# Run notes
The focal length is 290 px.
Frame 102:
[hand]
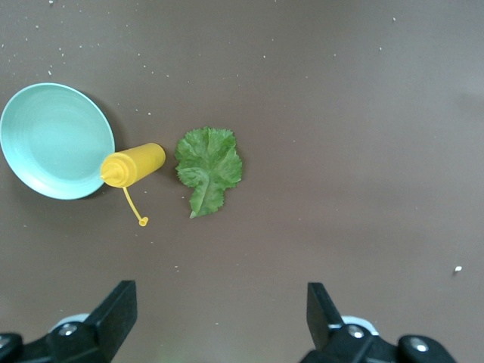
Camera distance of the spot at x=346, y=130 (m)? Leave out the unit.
0.500

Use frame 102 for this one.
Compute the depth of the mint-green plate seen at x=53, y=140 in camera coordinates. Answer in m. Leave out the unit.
0.516

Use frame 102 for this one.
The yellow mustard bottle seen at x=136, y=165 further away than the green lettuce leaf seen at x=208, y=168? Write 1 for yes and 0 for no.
0

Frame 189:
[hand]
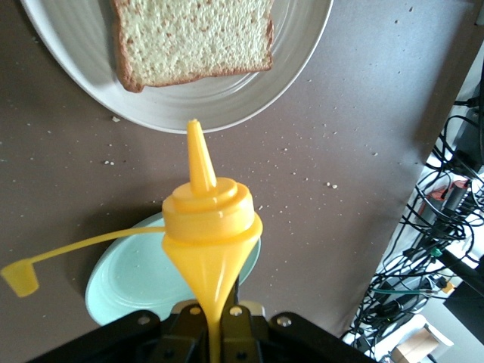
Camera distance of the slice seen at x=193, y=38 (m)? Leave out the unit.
0.190

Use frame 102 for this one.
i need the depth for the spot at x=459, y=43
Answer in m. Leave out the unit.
0.461

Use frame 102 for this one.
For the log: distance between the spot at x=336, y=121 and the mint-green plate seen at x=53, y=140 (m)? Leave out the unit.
0.498

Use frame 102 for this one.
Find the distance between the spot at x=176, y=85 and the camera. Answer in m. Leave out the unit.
0.490

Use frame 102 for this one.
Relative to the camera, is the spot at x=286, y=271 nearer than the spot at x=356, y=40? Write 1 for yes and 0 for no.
0

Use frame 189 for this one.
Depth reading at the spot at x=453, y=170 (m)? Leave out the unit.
0.554

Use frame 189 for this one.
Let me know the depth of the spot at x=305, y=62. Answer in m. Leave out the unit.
0.240

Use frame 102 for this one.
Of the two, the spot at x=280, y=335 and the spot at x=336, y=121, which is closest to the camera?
spot at x=336, y=121

